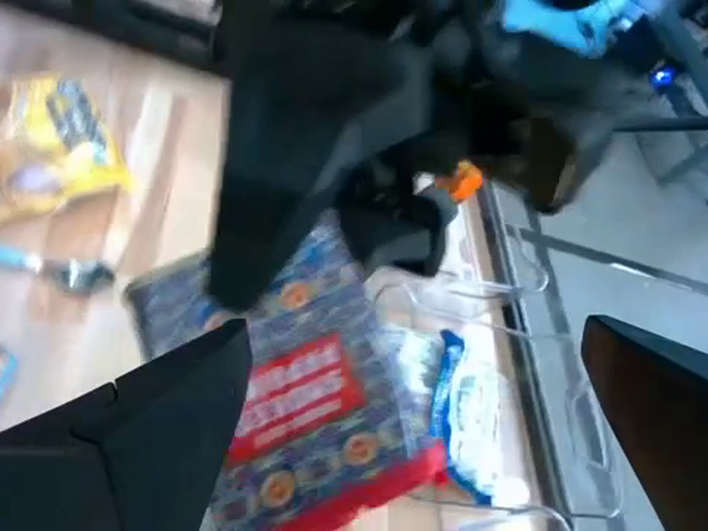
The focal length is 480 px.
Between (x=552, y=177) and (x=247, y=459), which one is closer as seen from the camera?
(x=247, y=459)

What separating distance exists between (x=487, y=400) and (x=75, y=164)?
16.63 inches

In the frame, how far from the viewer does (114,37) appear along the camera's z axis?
536mm

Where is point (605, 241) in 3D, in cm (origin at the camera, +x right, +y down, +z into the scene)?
(126.9, -12.2, 233.5)

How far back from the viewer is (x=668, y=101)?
3076 mm

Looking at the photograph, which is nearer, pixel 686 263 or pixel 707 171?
pixel 686 263

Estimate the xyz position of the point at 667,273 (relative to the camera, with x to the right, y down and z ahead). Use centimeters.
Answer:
(167.2, 4.4, 244.1)

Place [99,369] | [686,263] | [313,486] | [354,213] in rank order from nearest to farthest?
[313,486] < [354,213] < [99,369] < [686,263]

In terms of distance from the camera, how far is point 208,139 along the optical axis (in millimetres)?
536

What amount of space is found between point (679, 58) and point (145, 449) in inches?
146.82

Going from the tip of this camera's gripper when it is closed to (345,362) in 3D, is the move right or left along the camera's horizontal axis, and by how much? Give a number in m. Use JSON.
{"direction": "left", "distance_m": 0.020}

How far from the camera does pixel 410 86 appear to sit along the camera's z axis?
125mm

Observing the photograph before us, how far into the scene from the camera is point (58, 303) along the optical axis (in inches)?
15.49

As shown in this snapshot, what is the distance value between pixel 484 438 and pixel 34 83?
0.510 m

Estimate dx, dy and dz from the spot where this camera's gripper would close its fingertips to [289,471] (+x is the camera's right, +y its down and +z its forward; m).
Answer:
(-0.033, 0.033, 0.011)

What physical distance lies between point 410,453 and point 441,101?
11.5 cm

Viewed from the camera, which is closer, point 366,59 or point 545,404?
point 366,59

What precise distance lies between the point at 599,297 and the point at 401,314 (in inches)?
74.89

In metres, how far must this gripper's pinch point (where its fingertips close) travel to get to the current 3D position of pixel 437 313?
0.455

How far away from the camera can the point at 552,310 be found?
76.23 inches

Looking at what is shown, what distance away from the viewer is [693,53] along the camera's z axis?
9.390 feet

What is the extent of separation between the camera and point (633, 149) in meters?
3.040

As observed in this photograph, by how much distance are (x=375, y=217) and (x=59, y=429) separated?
14.5cm

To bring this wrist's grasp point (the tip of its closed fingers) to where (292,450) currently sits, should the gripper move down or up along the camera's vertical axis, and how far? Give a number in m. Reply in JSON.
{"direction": "down", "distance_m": 0.028}

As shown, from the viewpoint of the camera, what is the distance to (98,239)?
0.431 m

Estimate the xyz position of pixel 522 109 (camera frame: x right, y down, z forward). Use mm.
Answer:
(57, -52, 158)

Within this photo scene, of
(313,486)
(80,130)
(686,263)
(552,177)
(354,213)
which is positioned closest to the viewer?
(313,486)
